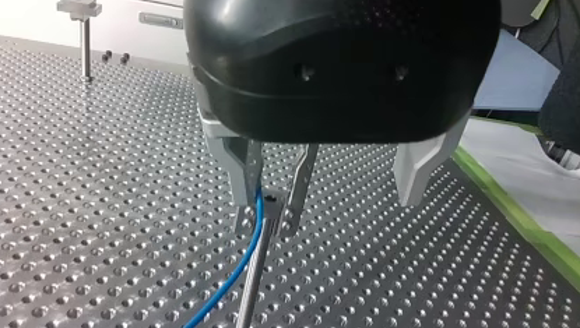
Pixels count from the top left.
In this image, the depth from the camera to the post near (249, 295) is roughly 8.9 inches.
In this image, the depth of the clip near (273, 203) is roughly 7.9 inches.
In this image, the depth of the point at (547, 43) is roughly 47.0 inches.
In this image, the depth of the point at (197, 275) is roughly 12.6 inches.
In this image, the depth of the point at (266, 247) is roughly 8.4 inches.
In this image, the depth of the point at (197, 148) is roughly 19.9 inches.
